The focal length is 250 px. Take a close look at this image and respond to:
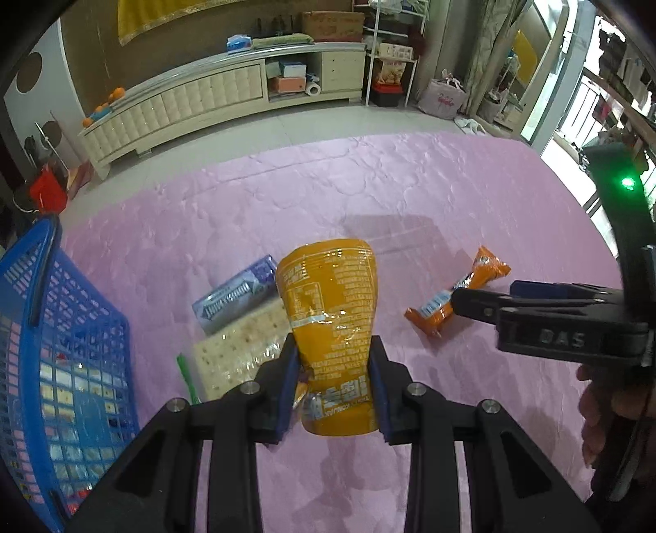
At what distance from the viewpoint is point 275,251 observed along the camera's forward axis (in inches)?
8.68

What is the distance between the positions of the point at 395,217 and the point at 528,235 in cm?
19.3

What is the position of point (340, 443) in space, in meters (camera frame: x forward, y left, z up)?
(0.145, -0.005, -0.116)

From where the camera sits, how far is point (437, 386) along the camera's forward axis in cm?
16.7

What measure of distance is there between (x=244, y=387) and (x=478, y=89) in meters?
2.054

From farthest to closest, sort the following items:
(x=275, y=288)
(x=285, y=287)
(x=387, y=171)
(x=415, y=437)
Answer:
(x=387, y=171)
(x=275, y=288)
(x=285, y=287)
(x=415, y=437)

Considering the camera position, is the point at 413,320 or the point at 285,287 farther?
the point at 413,320

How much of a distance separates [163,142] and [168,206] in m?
1.271

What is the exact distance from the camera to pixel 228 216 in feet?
0.790

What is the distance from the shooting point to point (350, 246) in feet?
0.395

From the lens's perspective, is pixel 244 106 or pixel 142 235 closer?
pixel 142 235

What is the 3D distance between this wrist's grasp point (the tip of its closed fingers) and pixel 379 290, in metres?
0.089

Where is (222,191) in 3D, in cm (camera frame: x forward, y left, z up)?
(25.9, 12.7, 9.6)

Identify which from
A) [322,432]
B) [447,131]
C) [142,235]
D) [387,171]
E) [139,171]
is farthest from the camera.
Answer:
[447,131]

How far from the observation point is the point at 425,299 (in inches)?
8.01

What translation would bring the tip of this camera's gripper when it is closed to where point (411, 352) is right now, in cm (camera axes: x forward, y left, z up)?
(5.0, -6.1, -2.5)

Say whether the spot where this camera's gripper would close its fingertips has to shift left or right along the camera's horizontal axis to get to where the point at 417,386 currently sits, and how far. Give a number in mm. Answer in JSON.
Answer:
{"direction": "right", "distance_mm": 29}

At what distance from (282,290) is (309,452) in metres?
0.116

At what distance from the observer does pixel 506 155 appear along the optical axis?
13.87 inches

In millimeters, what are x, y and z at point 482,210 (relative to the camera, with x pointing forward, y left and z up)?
(266, -187, 80)

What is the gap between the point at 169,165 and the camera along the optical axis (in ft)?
3.201

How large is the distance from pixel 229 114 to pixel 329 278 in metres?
1.432

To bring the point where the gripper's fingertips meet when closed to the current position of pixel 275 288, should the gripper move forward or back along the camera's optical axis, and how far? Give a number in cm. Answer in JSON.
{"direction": "forward", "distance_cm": 5.7}

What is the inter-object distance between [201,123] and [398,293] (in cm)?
142.6

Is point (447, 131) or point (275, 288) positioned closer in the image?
point (275, 288)

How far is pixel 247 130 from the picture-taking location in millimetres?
1107

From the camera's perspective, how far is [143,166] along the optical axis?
0.987 metres
